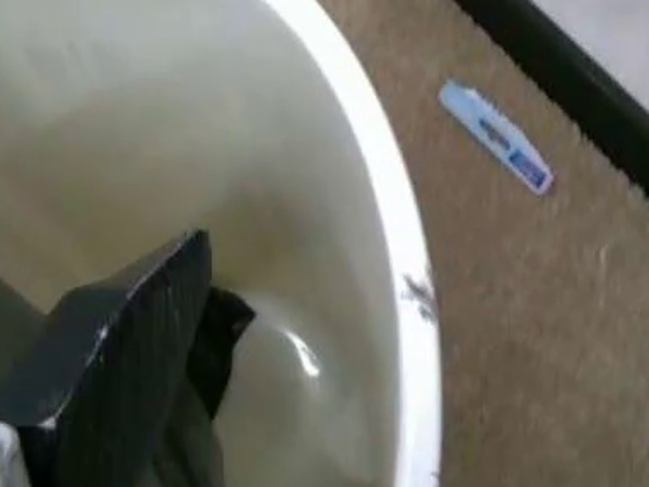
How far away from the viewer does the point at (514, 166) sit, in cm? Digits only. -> 43.6
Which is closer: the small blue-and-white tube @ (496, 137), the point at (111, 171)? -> point at (111, 171)
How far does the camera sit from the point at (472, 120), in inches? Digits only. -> 17.7
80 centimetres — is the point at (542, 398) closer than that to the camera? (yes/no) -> Yes
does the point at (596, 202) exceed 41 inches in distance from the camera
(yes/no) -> No
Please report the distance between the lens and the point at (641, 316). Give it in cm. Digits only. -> 38.8
